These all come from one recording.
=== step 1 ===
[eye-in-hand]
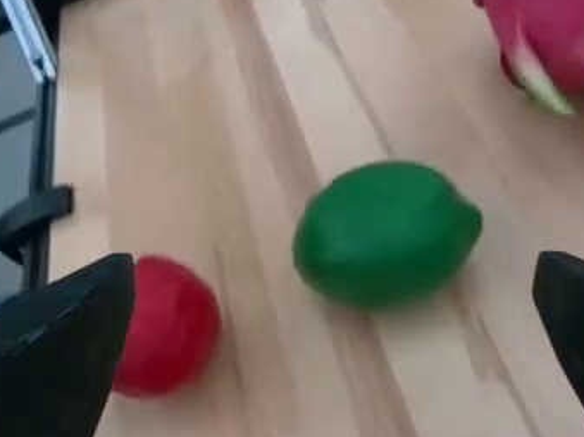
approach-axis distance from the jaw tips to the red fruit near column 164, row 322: 4.5 inches
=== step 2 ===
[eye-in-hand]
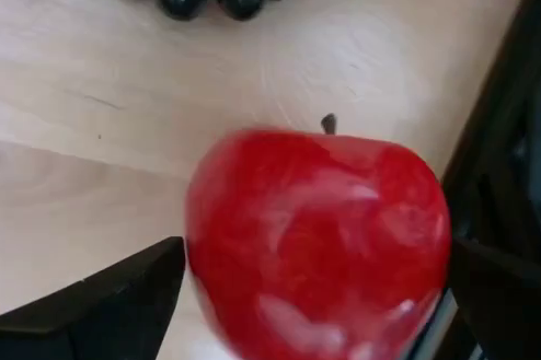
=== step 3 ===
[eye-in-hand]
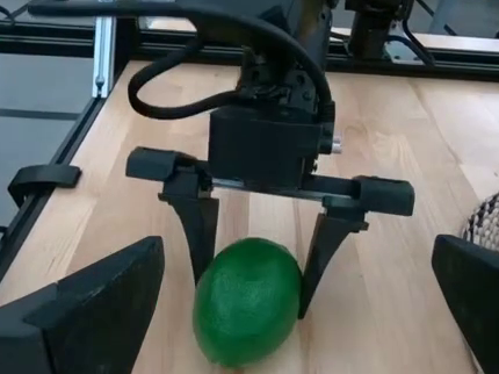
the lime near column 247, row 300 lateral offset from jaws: left 0.8 inches
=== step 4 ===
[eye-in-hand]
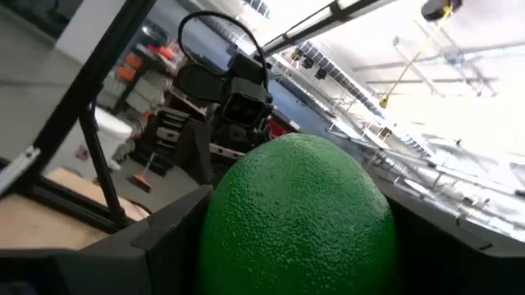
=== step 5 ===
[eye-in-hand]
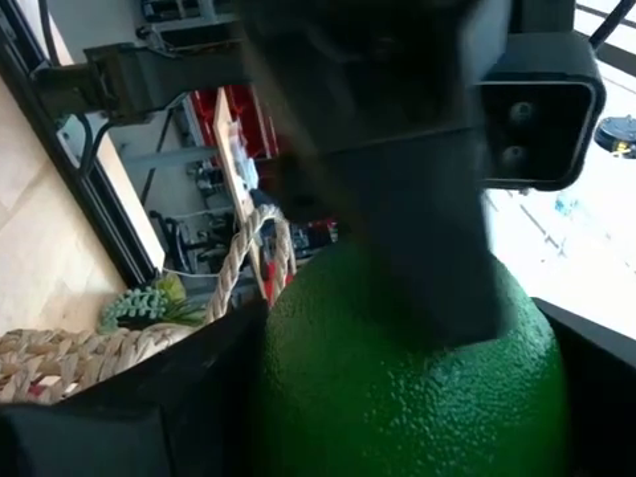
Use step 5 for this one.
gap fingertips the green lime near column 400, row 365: 1.5 inches
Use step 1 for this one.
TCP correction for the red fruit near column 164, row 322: left 2.5 inches; down 3.6 inches
